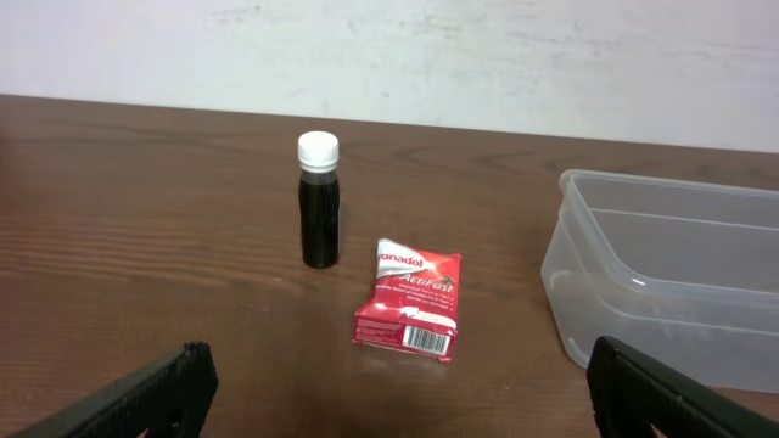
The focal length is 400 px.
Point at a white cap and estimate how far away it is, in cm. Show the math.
Pixel: (318, 141)
Edges: (318, 132), (318, 172)
Size in pixels = 172 - 132 = 40 px
True size ≈ 3.1 cm
Distance from the camera = focal length × true size / size in pixels = 400 × 3.1 / 40 = 31.0 cm
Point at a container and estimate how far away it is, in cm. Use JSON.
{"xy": [661, 268], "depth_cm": 37.2}
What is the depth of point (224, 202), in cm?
39.6
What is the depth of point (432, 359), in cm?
28.0
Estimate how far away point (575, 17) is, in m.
0.50
